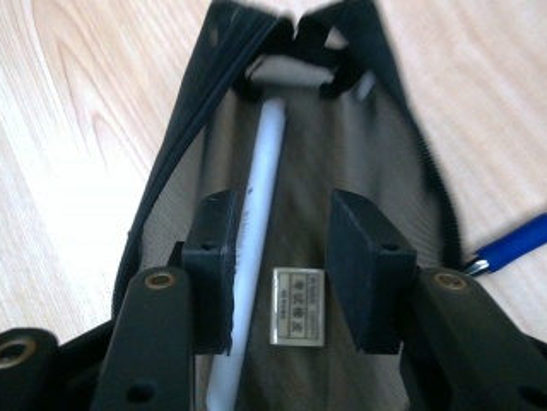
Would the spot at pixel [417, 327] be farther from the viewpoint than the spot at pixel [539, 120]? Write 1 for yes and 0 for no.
0
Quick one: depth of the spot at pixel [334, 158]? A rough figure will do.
About 187 millimeters.
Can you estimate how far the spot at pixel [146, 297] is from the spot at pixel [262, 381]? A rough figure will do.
About 117 millimeters.
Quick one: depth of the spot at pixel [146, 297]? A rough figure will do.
About 65 millimeters.
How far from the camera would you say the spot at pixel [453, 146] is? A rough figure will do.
About 191 millimeters.
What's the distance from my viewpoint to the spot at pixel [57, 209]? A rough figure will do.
About 178 millimeters.
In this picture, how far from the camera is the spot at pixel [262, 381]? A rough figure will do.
About 164 millimeters.
